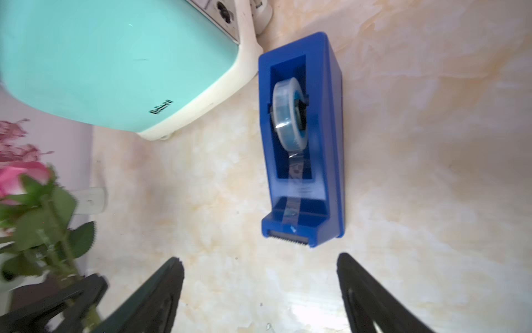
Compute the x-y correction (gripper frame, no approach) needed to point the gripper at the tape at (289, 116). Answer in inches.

Right 0.7 in, up 2.2 in

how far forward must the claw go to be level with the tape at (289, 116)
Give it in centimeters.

6.4 cm

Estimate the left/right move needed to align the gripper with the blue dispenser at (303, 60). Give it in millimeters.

Right 33 mm

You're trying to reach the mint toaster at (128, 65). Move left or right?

Left

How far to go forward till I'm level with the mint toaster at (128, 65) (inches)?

5.4 in

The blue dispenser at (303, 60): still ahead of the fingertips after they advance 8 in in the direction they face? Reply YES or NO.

NO

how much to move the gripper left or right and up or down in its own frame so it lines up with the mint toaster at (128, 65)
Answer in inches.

Left 5.1 in, up 3.3 in

